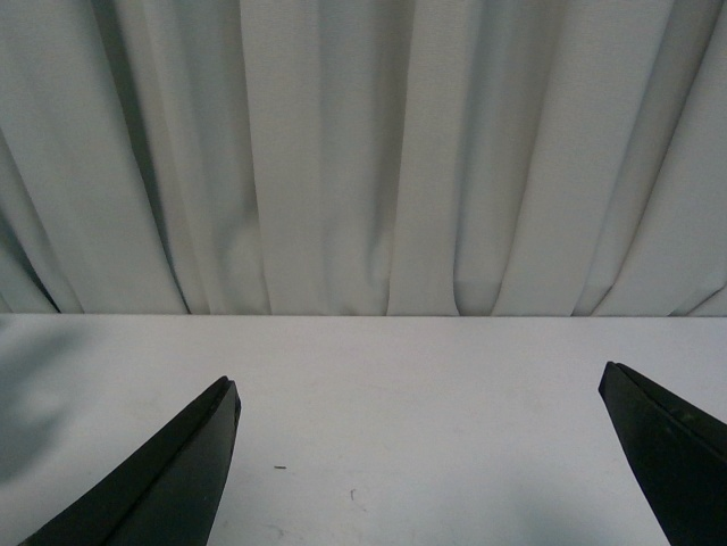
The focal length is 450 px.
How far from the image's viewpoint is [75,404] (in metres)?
0.44

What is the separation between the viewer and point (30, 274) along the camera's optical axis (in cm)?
53.5

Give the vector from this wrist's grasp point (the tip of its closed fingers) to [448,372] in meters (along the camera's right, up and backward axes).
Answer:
(0.081, -0.077, -0.378)

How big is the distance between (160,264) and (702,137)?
55.8cm

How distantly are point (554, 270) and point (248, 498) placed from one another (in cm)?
38.0

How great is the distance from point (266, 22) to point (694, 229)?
0.46 meters

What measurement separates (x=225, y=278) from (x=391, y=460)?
278 mm

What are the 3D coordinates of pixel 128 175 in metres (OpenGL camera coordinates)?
(-0.230, 0.101, -0.440)

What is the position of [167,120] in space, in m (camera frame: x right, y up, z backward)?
(-0.172, 0.139, -0.394)

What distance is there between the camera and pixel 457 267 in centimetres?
50.7

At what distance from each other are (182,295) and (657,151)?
1.770 feet

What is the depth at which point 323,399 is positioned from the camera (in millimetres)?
446

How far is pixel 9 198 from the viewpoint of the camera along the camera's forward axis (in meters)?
0.47

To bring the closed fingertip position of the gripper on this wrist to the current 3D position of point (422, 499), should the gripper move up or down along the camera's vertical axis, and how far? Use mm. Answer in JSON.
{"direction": "down", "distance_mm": 152}

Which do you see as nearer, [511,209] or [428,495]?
[428,495]

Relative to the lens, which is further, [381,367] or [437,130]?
[381,367]

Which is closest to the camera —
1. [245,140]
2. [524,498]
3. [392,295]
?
[524,498]

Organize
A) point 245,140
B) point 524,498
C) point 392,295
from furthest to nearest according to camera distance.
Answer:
point 392,295 → point 245,140 → point 524,498

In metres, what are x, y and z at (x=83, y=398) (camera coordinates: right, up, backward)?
(-0.280, -0.120, -0.448)

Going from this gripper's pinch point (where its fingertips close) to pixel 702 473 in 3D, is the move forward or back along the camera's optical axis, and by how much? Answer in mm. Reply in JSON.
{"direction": "back", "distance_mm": 27}

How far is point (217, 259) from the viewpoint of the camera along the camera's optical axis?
19.79 inches

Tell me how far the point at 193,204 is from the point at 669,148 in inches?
18.23

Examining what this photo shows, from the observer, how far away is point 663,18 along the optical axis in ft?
1.14

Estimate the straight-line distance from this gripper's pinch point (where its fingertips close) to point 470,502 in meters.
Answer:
0.30

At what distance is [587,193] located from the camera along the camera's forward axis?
0.43m

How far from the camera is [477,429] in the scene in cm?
41.4

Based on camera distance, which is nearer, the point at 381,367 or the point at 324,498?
the point at 324,498
